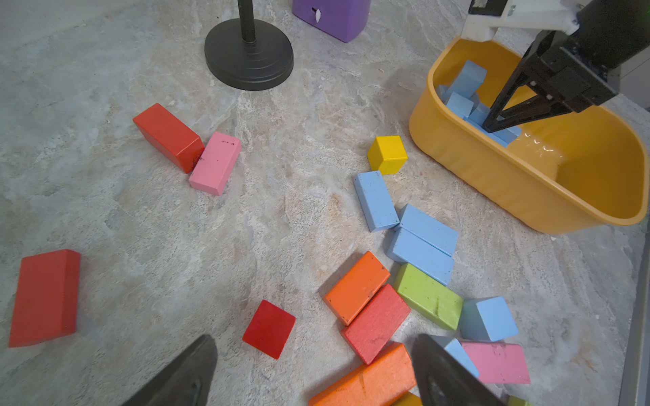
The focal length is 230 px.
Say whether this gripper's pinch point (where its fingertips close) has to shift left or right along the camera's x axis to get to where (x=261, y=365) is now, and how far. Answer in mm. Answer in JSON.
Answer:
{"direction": "left", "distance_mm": 42}

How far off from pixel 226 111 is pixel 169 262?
0.535ft

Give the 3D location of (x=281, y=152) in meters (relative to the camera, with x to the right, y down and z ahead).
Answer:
(-0.038, -0.060, 0.250)

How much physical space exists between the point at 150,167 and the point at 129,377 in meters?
0.17

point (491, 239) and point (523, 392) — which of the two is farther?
point (491, 239)

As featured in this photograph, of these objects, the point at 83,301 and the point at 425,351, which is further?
the point at 83,301

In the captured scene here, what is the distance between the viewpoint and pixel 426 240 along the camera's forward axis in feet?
0.73

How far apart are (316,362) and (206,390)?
0.12 meters

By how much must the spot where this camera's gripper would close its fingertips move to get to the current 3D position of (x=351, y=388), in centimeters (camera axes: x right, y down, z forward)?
(2.6, 7.3, 7.4)

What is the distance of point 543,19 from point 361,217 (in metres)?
0.21

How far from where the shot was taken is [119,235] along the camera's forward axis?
0.20 meters

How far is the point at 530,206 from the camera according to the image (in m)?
0.24

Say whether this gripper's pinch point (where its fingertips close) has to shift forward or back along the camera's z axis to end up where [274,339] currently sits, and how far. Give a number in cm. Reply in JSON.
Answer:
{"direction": "forward", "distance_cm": 6.5}

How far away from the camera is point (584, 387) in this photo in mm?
208

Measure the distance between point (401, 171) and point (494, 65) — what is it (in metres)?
0.18

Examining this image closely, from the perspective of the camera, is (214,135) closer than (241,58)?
Yes

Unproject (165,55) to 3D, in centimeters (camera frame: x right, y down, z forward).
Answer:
(-18.4, -17.8, 27.8)

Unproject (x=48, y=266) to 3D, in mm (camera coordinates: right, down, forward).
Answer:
(-199, 38, 168)

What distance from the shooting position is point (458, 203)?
0.852 ft

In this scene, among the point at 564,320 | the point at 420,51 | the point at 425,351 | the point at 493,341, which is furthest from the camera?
the point at 420,51

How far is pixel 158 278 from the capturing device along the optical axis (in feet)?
0.62

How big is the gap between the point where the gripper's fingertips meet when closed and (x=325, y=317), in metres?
0.11

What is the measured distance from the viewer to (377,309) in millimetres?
191

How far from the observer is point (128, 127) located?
0.773ft

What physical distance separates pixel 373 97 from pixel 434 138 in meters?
0.10

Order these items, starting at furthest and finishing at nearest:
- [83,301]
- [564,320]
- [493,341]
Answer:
[564,320]
[493,341]
[83,301]

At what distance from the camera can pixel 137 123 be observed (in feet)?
0.68
